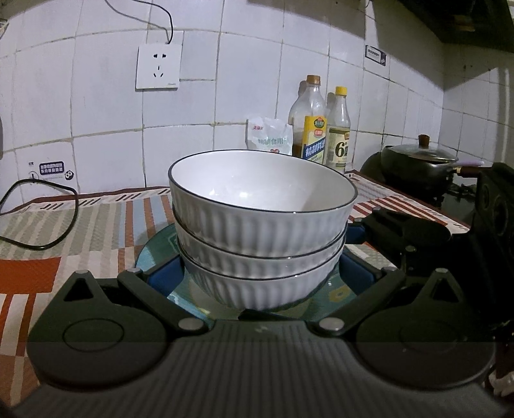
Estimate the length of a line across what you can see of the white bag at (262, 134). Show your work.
Real size ≈ 11.0 cm
Edges: (246, 132), (292, 138)
Size in pixels = sqrt((292 - 246)^2 + (138 - 132)^2) = 46 px
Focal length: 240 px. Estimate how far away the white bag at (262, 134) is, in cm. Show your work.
Distance = focal length * real size / size in pixels = 240 * 11.0 / 46 = 57.4 cm
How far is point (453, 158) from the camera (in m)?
0.523
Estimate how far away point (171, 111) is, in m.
0.436
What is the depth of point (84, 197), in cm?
39.2
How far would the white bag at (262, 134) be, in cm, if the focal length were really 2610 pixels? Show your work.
Distance = focal length * real size / size in pixels = 2610 * 11.0 / 46 = 624.1 cm
